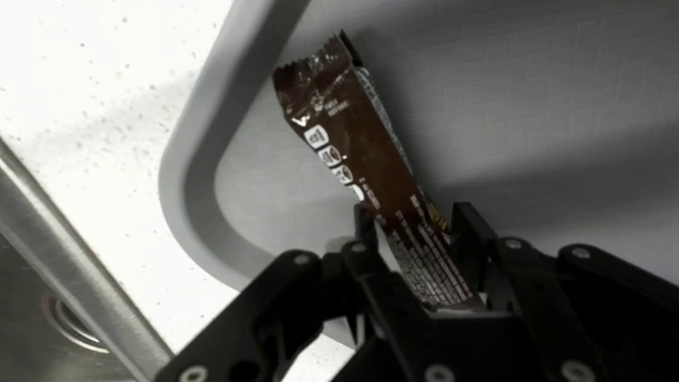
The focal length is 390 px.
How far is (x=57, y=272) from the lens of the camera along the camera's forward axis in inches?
8.95

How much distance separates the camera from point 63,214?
20.5 centimetres

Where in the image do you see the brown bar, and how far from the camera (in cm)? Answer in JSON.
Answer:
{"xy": [366, 148], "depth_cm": 13.8}

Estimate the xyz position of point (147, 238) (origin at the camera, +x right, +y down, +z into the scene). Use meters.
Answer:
(-0.106, 0.028, 0.209)

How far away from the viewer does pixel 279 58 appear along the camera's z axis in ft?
0.494

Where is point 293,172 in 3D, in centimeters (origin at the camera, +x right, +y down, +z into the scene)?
(-2.3, -0.6, 17.7)

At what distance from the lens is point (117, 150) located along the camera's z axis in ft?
0.597

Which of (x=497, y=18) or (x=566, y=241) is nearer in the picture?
(x=497, y=18)

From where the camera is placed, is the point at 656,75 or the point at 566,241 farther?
the point at 566,241

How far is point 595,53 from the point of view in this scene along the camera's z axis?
0.142 metres

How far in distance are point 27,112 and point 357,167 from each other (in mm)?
154

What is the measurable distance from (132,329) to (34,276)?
0.880 ft

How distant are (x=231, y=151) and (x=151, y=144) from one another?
0.038 m

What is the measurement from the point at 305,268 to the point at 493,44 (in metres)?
0.106

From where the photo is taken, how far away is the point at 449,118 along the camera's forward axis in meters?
0.159

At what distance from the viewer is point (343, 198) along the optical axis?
0.183m

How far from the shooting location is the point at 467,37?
0.143 m
